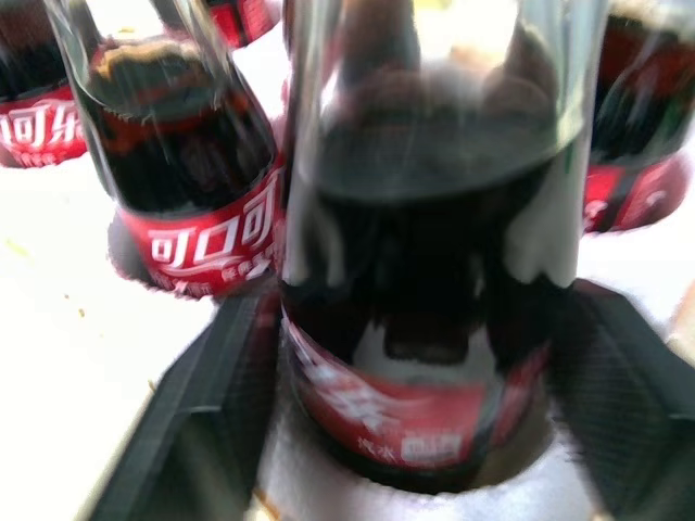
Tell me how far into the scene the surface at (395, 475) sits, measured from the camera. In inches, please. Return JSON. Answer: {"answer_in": 3.1}
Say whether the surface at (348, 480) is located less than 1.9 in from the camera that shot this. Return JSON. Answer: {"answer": false}
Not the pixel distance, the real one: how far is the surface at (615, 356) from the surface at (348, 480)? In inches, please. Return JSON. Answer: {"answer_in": 2.1}
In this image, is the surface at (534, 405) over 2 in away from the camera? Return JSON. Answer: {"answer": true}
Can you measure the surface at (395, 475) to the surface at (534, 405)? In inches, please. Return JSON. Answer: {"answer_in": 1.1}
